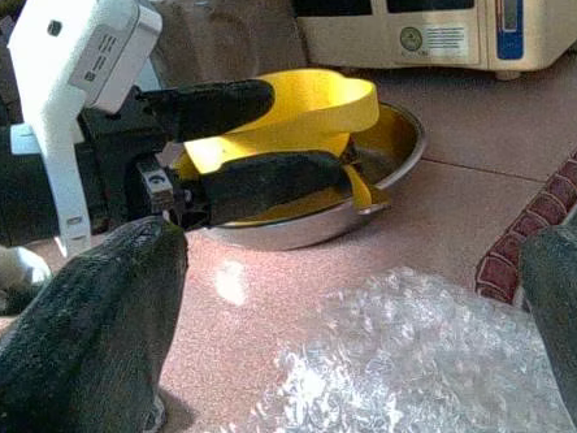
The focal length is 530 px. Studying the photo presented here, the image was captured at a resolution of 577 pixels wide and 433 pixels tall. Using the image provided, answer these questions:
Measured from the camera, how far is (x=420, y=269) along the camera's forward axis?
24.1 cm

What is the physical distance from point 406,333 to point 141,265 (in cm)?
10.5

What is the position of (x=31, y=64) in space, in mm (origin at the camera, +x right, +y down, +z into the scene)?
(-89, -53, 186)

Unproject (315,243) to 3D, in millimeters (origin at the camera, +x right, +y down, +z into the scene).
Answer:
(14, 14, 278)

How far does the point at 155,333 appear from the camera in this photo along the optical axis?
0.085 m

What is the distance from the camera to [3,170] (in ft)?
0.615

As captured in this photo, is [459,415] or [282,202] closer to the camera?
[459,415]

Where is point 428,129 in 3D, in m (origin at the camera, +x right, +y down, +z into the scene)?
(0.097, -0.061, 0.361)

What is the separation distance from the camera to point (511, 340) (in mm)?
149

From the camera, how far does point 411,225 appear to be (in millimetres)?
272

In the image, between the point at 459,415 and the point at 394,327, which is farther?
the point at 394,327

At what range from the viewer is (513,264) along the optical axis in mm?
236

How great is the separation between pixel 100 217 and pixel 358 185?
12.2 cm

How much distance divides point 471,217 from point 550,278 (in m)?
0.187

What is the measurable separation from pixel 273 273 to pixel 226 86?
0.328ft

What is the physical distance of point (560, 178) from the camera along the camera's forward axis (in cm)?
28.0

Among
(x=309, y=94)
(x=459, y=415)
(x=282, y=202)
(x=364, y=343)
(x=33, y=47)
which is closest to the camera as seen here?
(x=459, y=415)

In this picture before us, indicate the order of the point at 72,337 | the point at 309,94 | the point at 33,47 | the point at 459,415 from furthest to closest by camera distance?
the point at 309,94
the point at 33,47
the point at 459,415
the point at 72,337

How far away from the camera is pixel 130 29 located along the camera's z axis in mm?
173

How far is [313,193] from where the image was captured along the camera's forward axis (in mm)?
265

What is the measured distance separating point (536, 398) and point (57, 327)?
0.122 m

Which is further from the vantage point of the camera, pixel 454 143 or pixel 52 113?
pixel 454 143

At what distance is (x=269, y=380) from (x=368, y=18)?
1.029 ft
